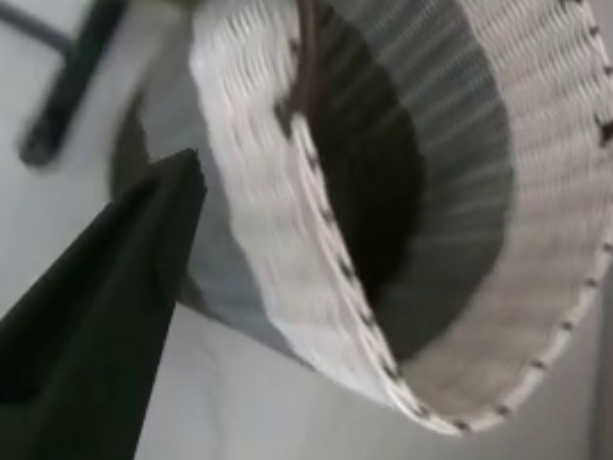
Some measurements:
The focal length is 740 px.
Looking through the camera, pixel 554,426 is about 111 centimetres away.
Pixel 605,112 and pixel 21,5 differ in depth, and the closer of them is pixel 605,112.
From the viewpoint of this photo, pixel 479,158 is 77 centimetres away.
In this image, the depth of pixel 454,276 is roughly 73 centimetres.
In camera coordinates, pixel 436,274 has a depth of 76 centimetres.
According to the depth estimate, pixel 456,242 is 76 centimetres from the camera.
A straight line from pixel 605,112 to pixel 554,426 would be 66 centimetres long.
